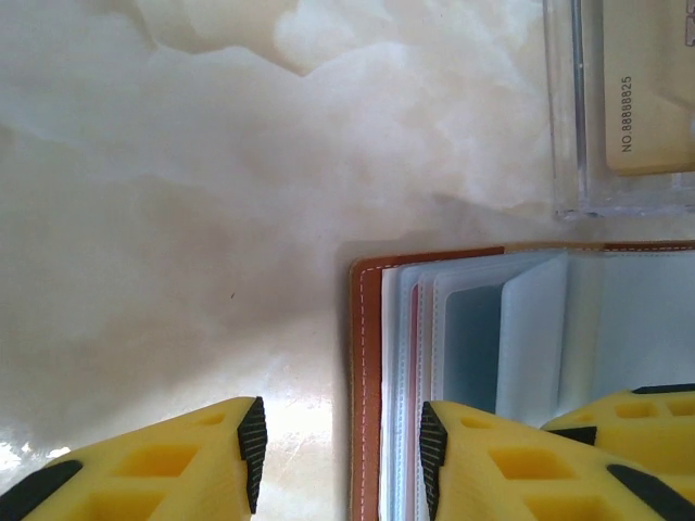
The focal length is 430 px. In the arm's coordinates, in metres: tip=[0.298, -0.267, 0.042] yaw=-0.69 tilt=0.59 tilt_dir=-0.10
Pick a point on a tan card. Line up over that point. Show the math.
Tan card: pixel (647, 33)
Where the gripper would land: (294, 374)
Error right in the image: about 0.111 m
Error up in the image: about 0.102 m
Image right, in the arm's axes = (cos(yaw), sin(yaw)) = (cos(-0.69), sin(-0.69)) = (0.771, -0.637)
Image up, in the arm's axes = (-sin(yaw), cos(yaw)) = (0.637, 0.771)
Move = error right * image right + error up * image up = 0.111 * (0.771, -0.637) + 0.102 * (0.637, 0.771) = (0.151, 0.008) m
New position = tip + move = (0.298, -0.267) + (0.151, 0.008) = (0.449, -0.259) m
Distance to move = sqrt(0.151^2 + 0.008^2) = 0.151 m
Lined up before the move (within 0.02 m)? 0.151 >= 0.02, so no
